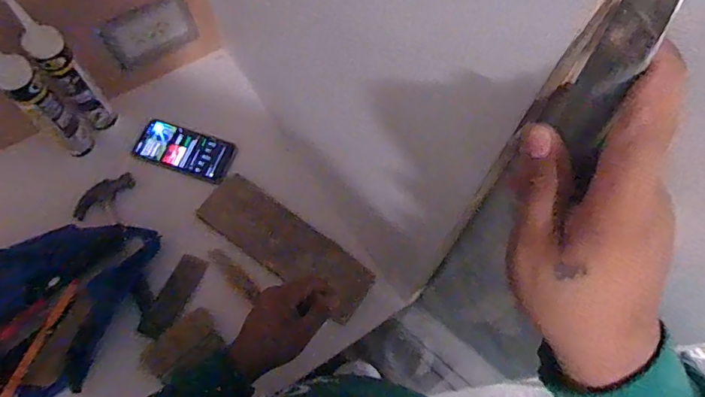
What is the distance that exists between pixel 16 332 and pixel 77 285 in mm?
91

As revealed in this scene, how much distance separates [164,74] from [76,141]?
185mm

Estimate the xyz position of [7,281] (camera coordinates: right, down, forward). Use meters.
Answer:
(-0.474, 0.114, 0.654)

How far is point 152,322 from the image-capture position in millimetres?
704

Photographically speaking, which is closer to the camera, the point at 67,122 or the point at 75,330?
the point at 75,330

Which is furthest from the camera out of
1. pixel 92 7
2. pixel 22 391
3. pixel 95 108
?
pixel 95 108

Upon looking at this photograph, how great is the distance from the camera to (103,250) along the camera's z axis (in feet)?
2.297

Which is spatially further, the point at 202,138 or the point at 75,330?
the point at 202,138

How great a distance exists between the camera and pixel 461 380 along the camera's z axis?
2.267 feet

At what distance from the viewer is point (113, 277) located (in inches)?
27.49

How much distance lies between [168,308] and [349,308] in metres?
0.272

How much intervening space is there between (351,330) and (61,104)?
0.560 m

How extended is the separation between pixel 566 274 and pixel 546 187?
0.143 feet

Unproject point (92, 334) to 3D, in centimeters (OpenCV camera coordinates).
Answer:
(-36.8, 19.2, 67.5)

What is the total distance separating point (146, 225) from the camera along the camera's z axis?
2.432 feet

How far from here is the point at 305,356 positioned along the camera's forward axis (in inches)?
27.55

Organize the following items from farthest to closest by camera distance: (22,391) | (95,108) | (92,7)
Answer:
(95,108), (92,7), (22,391)

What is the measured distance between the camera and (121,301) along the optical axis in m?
0.698

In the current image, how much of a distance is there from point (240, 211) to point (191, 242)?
0.299 ft

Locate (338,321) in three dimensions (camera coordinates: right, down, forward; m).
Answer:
(-0.021, 0.187, 0.723)

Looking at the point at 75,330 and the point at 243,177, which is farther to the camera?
the point at 243,177

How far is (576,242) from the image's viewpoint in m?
0.217

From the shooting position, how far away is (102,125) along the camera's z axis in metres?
0.794
